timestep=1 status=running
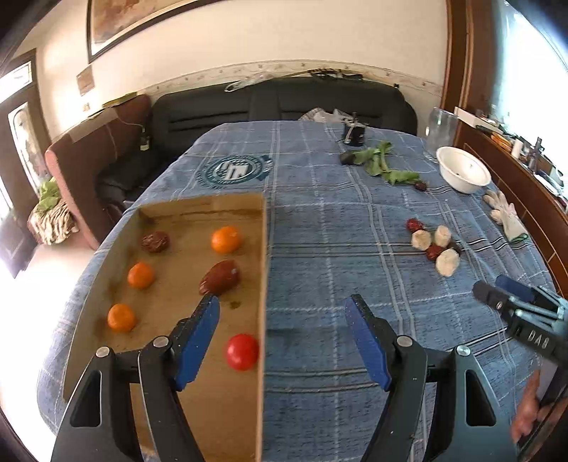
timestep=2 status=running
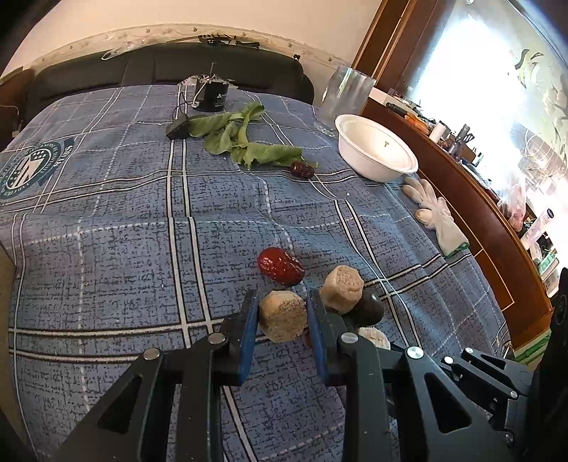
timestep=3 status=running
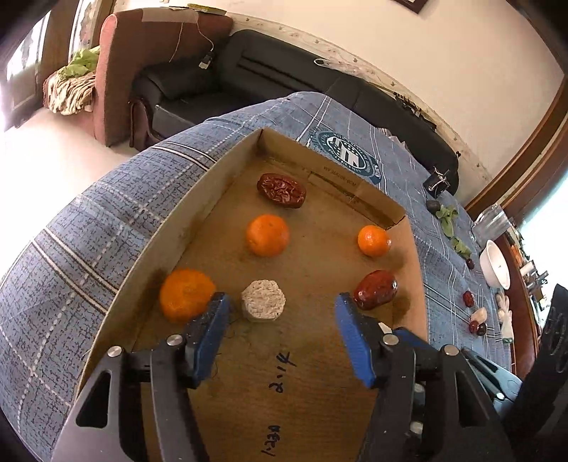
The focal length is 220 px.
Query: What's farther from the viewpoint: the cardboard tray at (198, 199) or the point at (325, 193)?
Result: The point at (325, 193).
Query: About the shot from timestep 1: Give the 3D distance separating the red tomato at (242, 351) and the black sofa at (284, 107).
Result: 52.2 inches.
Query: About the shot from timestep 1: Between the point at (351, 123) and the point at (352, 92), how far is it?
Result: 34.5 inches.
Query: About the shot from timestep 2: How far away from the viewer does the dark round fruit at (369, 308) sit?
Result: 5.4 inches.
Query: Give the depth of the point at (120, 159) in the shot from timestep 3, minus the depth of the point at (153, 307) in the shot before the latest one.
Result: 35.7 inches.
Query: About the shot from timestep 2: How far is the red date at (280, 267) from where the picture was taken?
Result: 5.5 inches.
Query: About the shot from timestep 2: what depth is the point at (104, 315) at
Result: 3.6 inches.
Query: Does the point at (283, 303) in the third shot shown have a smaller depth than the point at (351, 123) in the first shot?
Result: Yes.
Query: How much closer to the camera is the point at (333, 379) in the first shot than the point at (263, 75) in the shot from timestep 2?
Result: 30.0 inches.
